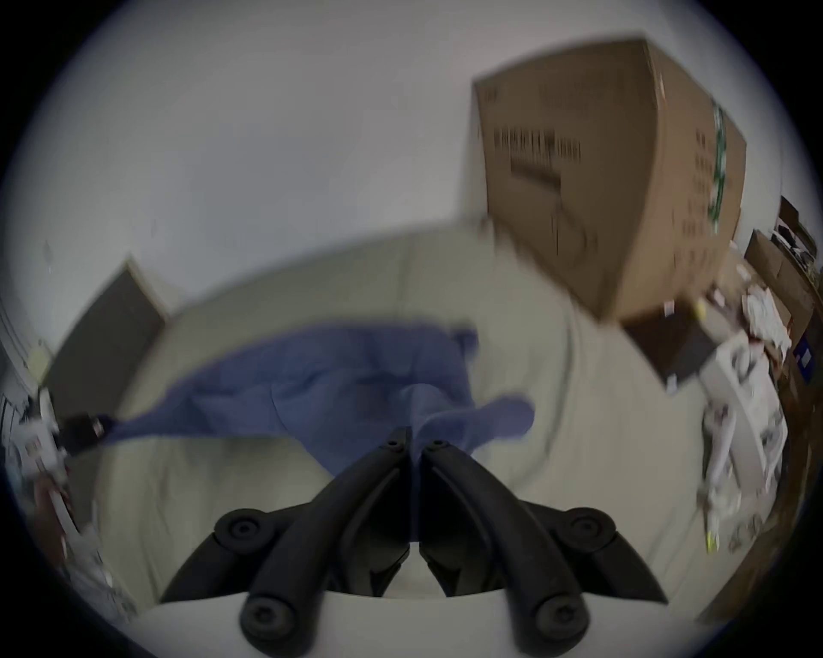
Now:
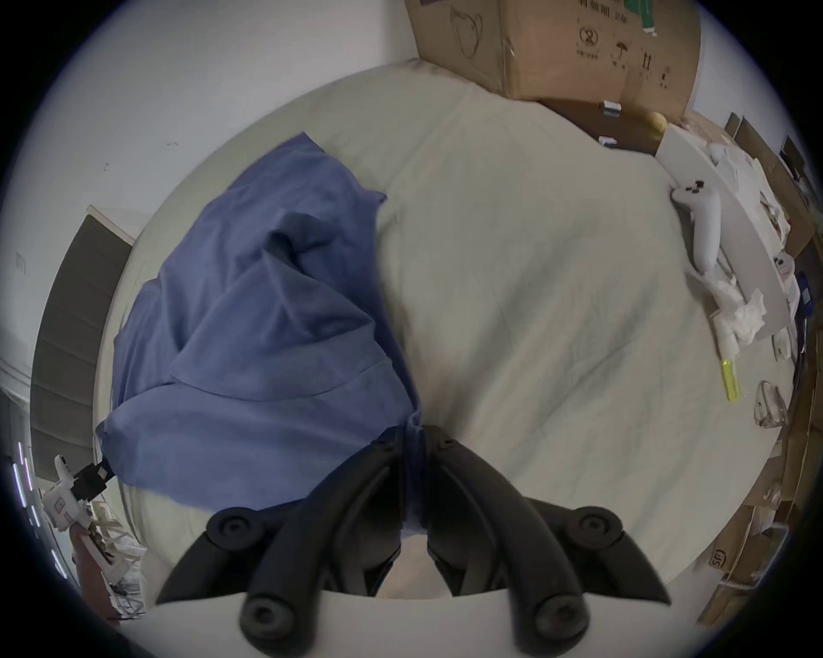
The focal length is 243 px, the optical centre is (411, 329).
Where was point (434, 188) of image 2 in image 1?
[572, 482]
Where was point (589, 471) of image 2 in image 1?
out of view
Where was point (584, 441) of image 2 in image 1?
out of view
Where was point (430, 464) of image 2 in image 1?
on the gripper
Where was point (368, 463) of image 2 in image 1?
on the gripper
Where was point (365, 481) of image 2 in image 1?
on the gripper
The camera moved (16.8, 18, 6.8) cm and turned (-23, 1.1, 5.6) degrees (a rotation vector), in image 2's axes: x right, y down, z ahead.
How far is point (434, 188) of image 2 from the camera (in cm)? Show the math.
In image 1: (572, 482)
Lens distortion: too large to triangulate
Depth ≈ 18.1 cm
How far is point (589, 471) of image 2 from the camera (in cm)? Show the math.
In image 1: out of view, so can't triangulate
Depth ≈ 9.9 cm
